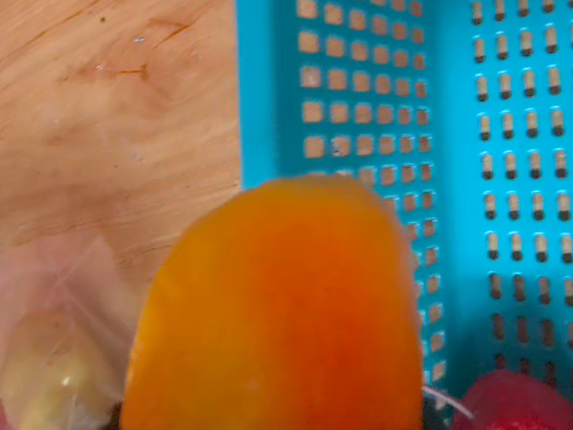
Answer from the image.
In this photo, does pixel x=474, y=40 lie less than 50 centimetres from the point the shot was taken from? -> Yes.
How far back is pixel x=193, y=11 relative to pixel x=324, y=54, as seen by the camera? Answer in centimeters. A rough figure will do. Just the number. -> 13
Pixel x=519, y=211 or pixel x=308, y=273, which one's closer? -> pixel x=308, y=273
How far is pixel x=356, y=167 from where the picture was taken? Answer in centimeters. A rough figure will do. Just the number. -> 18
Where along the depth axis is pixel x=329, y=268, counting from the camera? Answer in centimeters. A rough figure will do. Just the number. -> 8
